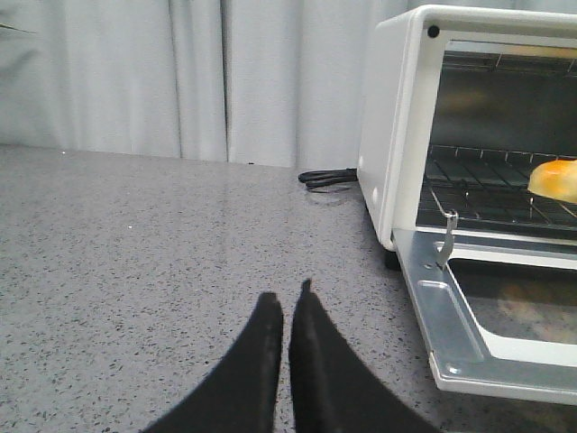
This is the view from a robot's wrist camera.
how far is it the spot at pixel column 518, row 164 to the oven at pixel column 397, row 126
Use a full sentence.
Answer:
The segment joining the spot at pixel column 518, row 164 and the oven at pixel column 397, row 126 has a length of 11.6 inches.
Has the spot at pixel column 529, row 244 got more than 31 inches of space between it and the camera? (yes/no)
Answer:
no
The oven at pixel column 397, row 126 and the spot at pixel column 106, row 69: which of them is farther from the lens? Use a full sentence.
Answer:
Of the oven at pixel column 397, row 126 and the spot at pixel column 106, row 69, the camera is farther from the spot at pixel column 106, row 69.
